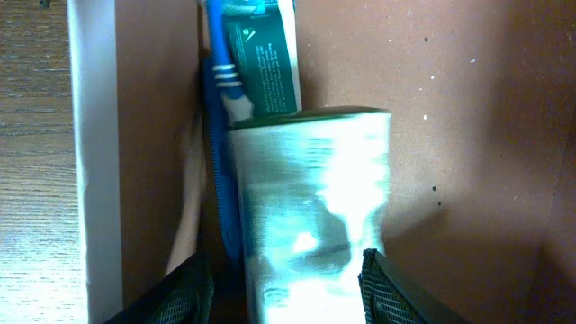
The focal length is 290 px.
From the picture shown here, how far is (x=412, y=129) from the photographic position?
148mm

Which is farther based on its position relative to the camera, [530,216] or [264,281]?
[530,216]

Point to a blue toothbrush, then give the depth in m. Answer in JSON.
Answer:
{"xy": [217, 135], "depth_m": 0.127}

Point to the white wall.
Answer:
(94, 135)

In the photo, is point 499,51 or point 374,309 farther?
point 499,51

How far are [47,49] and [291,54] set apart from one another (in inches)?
4.44

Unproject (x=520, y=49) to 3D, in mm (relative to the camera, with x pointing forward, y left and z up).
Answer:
(143, -115, 56)

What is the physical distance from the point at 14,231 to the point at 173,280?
0.134 meters

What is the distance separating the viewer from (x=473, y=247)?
0.161 metres

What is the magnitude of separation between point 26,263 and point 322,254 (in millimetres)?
157

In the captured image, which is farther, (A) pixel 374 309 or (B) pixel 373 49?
(B) pixel 373 49

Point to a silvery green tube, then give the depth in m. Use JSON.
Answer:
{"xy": [310, 198], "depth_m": 0.098}

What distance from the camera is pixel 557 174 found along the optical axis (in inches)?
6.12

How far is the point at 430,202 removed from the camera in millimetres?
156

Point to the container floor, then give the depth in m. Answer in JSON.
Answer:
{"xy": [468, 135], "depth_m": 0.150}

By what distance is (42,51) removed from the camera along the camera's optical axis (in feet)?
0.436

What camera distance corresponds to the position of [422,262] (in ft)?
0.530

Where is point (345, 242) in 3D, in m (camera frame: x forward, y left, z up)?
(0.103, -0.020, -0.028)

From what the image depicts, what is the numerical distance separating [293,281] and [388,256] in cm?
7.8

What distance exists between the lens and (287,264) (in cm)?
10.2

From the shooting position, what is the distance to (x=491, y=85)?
0.478 ft
